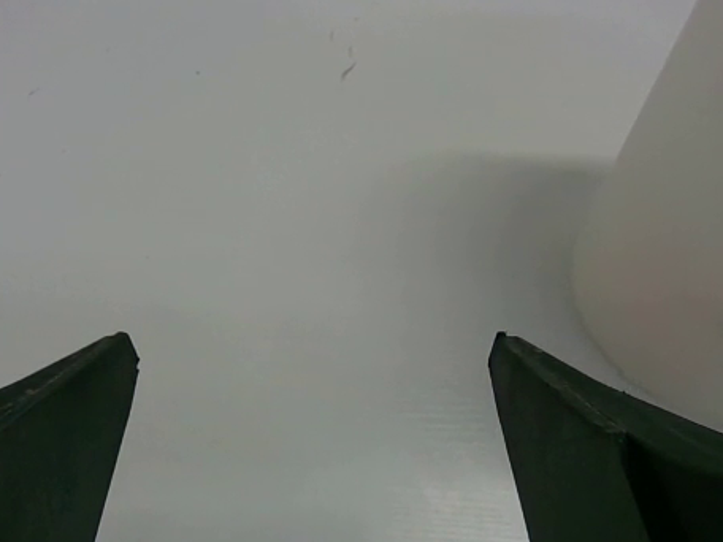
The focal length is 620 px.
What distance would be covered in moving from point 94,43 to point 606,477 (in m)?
0.491

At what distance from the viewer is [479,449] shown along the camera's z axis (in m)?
0.326

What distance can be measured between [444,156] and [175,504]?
0.272m

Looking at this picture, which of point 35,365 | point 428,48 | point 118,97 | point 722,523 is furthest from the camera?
point 428,48

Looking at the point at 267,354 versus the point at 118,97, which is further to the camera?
the point at 118,97

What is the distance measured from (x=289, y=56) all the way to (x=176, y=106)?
9.4 centimetres

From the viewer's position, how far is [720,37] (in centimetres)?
21.5

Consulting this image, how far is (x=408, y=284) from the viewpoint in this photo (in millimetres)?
374

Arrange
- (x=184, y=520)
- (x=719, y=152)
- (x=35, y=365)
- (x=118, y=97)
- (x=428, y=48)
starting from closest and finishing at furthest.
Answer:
(x=719, y=152) → (x=184, y=520) → (x=35, y=365) → (x=118, y=97) → (x=428, y=48)

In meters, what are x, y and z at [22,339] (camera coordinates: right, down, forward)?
(-0.193, 0.039, 0.345)

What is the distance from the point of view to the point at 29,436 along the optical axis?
98 mm

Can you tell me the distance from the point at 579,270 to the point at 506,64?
0.189m

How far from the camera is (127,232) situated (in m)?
0.384

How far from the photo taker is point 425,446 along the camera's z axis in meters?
0.326

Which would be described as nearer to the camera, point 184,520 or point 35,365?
point 184,520

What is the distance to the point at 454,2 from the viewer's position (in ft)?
1.655

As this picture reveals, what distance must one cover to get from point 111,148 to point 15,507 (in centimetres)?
36.3

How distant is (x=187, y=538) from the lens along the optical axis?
0.981 feet

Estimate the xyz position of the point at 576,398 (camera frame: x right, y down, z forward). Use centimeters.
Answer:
(3.5, 2.1, 10.3)

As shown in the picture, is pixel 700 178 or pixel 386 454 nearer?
pixel 700 178

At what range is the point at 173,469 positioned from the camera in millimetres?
315

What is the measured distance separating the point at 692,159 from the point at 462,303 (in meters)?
0.158

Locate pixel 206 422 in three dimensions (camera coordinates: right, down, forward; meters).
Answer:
(-0.082, 0.081, 0.328)
